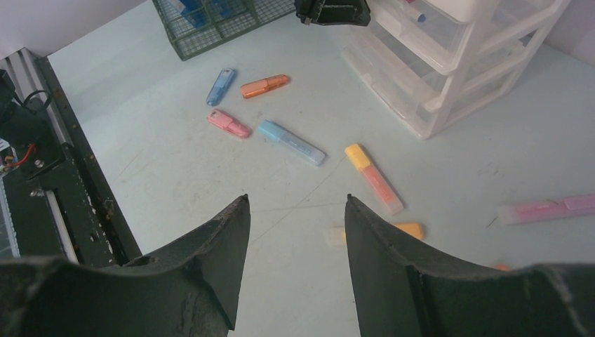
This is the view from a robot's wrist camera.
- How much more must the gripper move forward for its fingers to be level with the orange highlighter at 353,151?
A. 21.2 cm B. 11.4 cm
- A
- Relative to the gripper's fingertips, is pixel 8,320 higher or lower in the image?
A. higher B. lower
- B
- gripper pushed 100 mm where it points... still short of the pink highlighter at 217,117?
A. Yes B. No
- A
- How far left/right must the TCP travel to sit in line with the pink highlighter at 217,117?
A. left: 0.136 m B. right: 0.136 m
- A
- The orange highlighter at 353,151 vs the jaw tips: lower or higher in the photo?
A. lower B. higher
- B
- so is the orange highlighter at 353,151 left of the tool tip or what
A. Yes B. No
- B
